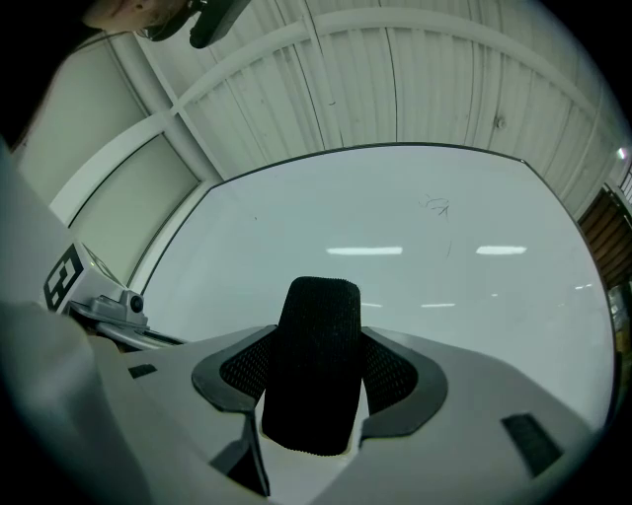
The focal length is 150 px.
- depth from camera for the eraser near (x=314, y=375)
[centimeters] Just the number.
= 8.0
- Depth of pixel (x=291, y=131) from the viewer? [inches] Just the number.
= 48.8
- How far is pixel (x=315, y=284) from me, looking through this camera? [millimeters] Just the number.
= 106
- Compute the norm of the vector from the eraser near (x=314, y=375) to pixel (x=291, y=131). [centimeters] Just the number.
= 173.9
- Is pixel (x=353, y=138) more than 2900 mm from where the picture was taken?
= No.
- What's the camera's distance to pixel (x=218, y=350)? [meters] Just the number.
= 0.060
